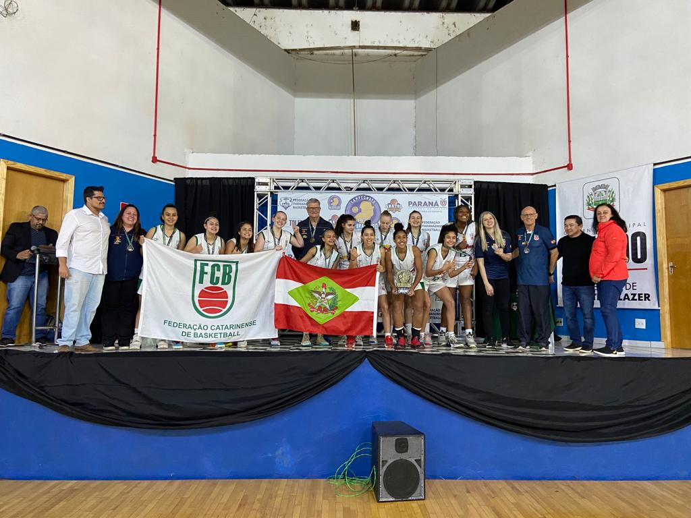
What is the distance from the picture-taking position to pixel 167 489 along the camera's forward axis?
3104 millimetres

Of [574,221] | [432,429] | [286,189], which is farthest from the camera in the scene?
[286,189]

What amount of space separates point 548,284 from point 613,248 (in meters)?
0.69

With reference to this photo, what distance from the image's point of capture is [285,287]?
414 cm

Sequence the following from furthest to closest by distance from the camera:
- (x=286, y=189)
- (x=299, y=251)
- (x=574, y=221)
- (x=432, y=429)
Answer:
1. (x=286, y=189)
2. (x=299, y=251)
3. (x=574, y=221)
4. (x=432, y=429)

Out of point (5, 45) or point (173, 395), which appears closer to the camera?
point (173, 395)

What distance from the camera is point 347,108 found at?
1026 cm

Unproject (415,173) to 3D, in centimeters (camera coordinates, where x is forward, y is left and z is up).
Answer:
(725, -116, 143)

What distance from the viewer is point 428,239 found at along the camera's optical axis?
507 centimetres

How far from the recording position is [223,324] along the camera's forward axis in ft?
13.4

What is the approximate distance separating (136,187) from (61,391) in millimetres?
3666

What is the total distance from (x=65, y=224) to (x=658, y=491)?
16.9 ft

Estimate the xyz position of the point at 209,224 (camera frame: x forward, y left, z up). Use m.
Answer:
(4.46, 1.39, 0.36)

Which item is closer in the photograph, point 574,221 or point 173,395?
point 173,395

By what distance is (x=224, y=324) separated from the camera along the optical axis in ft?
13.4

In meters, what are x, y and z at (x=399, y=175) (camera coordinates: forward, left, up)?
(7.25, -0.91, 1.40)

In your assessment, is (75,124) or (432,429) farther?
(75,124)

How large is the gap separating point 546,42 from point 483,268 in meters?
4.62

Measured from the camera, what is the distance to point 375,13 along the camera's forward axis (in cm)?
983

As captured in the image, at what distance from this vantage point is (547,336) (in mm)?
4410

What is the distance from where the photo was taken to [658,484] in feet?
10.7

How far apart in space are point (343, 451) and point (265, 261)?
73.7 inches

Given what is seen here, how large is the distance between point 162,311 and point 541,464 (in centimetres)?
345
